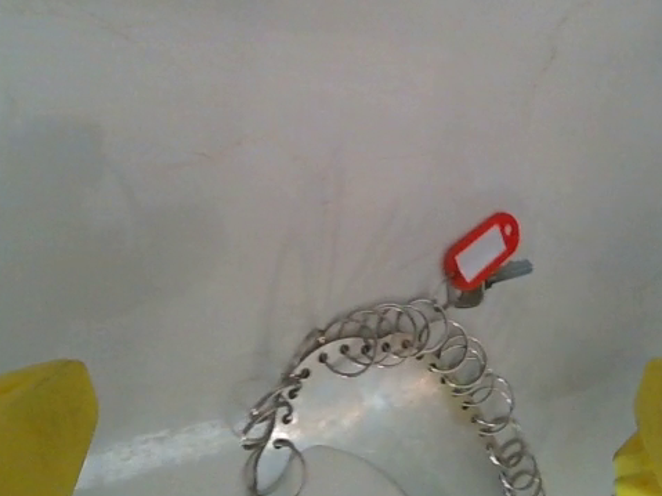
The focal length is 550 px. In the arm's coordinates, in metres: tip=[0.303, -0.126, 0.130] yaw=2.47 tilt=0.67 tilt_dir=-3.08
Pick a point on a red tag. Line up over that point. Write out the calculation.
Red tag: pixel (483, 252)
Going straight down, the gripper lands at: (200, 277)
Gap right in the image ≈ 0.129 m
Gap up in the image ≈ -0.001 m
Image right, in the arm's axes = (cos(yaw), sin(yaw)) = (cos(2.47), sin(2.47)) = (-0.783, 0.622)
Image up, in the arm's axes = (-sin(yaw), cos(yaw)) = (-0.622, -0.783)
Move = gap right * image right + gap up * image up = 0.129 * (-0.783, 0.622) + (-0.001) * (-0.622, -0.783) = (-0.100, 0.081) m
New position = tip + move = (0.303, -0.126) + (-0.100, 0.081) = (0.203, -0.045) m
Length of the move = sqrt((-0.100)^2 + 0.081^2) = 0.129 m
Lined up to begin with (within 0.02 m)? 0.129 >= 0.02, so no
